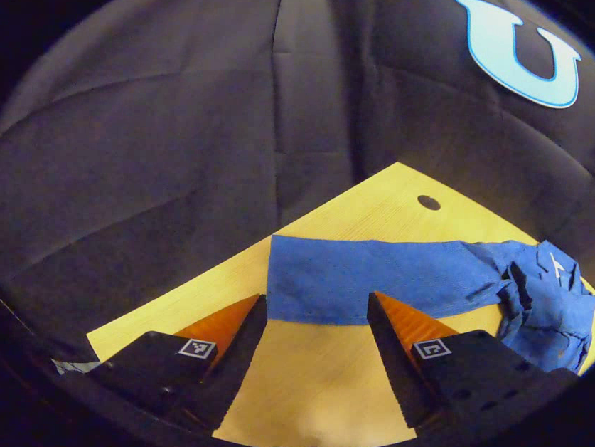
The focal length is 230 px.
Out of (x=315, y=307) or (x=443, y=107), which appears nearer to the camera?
(x=315, y=307)

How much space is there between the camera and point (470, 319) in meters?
0.206

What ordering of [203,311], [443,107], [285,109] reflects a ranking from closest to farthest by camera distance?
[203,311], [443,107], [285,109]

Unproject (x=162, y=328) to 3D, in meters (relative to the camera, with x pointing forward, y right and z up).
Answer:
(0.199, -0.156, -0.135)

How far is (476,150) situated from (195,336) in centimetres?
60.0

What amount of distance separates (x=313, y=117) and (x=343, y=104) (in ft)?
0.322

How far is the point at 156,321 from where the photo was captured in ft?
0.670

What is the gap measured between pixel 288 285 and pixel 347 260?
8.5 cm

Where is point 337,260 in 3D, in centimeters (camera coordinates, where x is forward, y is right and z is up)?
(28.4, 5.1, -5.4)

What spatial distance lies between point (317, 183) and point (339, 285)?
48.1 cm

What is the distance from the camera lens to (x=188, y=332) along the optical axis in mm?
96

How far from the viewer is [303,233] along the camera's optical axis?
0.321 metres

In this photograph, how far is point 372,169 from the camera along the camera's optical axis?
636mm

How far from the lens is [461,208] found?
391 millimetres

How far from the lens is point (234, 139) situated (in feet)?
1.658

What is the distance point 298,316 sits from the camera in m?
0.226

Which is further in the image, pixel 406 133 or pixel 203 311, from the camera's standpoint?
pixel 406 133

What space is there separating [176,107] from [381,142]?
534mm

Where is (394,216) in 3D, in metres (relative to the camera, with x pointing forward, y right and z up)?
(0.359, 0.163, 0.013)

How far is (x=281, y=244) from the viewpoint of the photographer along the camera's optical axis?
0.296 m

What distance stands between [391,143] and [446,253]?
39.4 centimetres

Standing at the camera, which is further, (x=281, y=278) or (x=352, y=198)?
(x=352, y=198)

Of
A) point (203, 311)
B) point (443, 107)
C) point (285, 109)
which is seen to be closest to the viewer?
point (203, 311)
